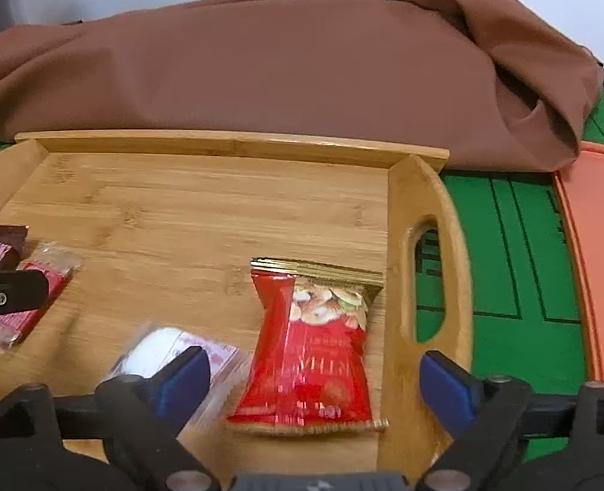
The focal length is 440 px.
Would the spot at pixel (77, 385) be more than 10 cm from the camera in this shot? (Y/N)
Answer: Y
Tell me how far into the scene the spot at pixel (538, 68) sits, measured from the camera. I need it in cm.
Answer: 35.3 cm
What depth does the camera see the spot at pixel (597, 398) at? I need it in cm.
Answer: 7.3 cm
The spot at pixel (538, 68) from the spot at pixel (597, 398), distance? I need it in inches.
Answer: 14.9 in
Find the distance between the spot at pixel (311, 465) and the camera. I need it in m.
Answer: 0.168 m
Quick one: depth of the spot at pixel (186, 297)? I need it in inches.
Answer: 9.2 in
